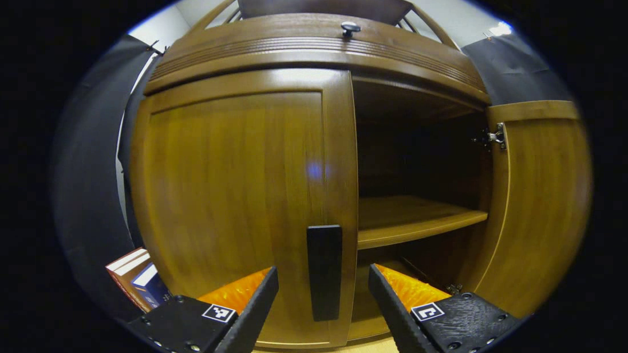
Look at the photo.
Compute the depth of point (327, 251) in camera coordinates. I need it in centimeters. 15 centimeters.
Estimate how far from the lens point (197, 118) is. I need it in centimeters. 15 centimeters.
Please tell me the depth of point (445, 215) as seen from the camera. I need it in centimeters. 23 centimeters.
